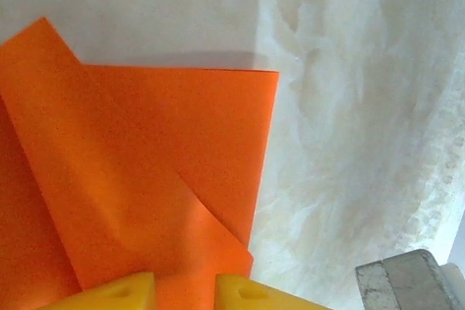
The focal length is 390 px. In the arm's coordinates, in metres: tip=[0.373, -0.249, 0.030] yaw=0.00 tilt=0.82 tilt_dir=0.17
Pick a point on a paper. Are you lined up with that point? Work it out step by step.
Paper: pixel (169, 137)
Going straight down, the gripper lands at: (179, 288)
Offset right in the image ≈ 0.001 m
Offset up in the image ≈ 0.038 m
Image right, in the arm's axes = (cos(yaw), sin(yaw)) = (cos(0.00), sin(0.00)) = (1.000, 0.000)
Image up, in the arm's axes = (-sin(yaw), cos(yaw)) = (0.000, 1.000)
Move = offset right × image right + offset up × image up = 0.001 × (1.000, 0.000) + 0.038 × (0.000, 1.000) = (0.001, 0.038) m
Goal = tip + move = (0.373, -0.249) + (0.001, 0.038) = (0.374, -0.211) m
Distance to move = √(0.001² + 0.038²) = 0.038 m
Lined up (within 0.02 m)? 0.038 ≥ 0.02, so no
